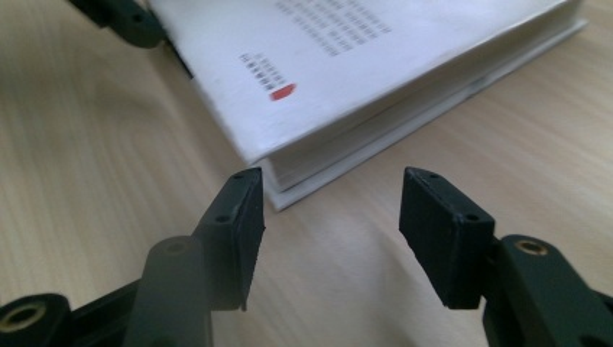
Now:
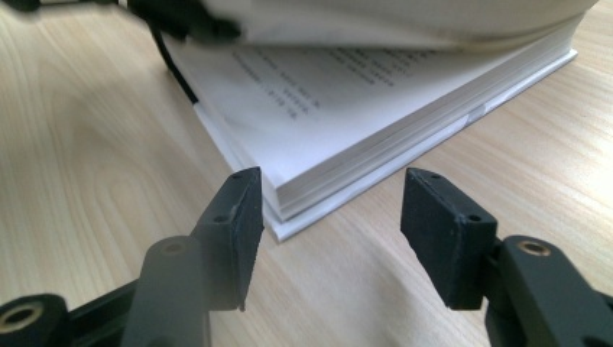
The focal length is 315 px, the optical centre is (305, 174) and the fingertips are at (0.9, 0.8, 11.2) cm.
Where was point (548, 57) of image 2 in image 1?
[555, 26]
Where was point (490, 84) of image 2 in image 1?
[493, 54]
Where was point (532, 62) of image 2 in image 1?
[539, 32]
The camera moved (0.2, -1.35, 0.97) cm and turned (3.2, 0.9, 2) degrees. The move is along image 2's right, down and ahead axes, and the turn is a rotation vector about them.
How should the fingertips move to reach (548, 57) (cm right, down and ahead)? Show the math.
Match in image 1: (555, 26)
Lens distortion: small
Without the rotation = (555, 26) rotated by (-3.2, -0.9, -2) degrees = (536, 40)
Disparity in y = 40 - 57 = -17 px
Pixels from centre = 40 - 174 = -134 px
Depth = (focal length * move down - pixels from centre * move ahead) / disparity = (315 * (-1.35) - (-134) * 0.97) / (-17) = (-425.25 - (-129.98)) / (-17) = -295.27 / (-17) = 17.4 cm
Right of the camera ≈ 13.6 cm
Down from the camera ≈ -6.6 cm
From the fingertips = (right, down, depth) - fingertips = (13.6, -6.6, 17.4) - (0.9, 0.8, 11.2) = (12.7, -7.4, 6.2) cm
Would the fingertips close on that exact spot? no
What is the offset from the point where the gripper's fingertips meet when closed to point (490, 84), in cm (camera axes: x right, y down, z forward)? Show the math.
Match in image 1: (493, 54)
Lens distortion: small, but there's too little parallax to triangulate reliably
Depth by eye ≈ 16.2 cm
Right of the camera ≈ 9.7 cm
Down from the camera ≈ -4.7 cm
From the fingertips = (right, down, depth) - fingertips = (9.7, -4.7, 16.2) - (0.9, 0.8, 11.2) = (8.8, -5.5, 5.0) cm
Would the fingertips close on that exact spot? no
